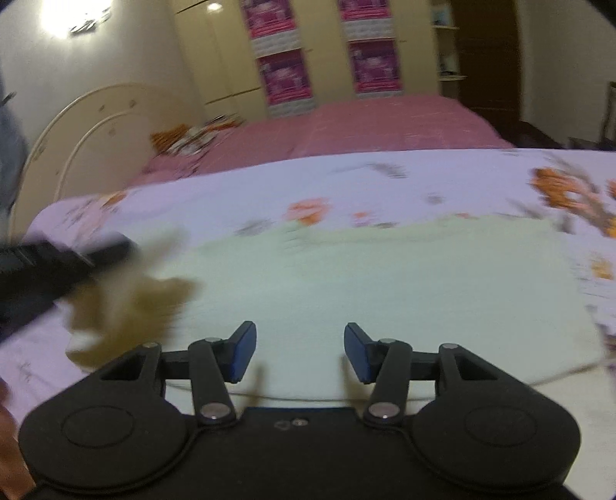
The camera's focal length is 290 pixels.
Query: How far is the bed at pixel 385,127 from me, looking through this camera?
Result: The depth is 118.6 cm.
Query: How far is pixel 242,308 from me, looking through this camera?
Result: The depth is 23.2 cm.
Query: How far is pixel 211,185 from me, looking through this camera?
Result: The depth is 43.4 cm.
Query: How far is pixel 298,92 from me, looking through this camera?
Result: The depth is 208.3 cm.
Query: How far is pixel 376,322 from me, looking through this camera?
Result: The depth is 19.4 cm.
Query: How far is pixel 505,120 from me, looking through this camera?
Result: The depth is 226.3 cm.
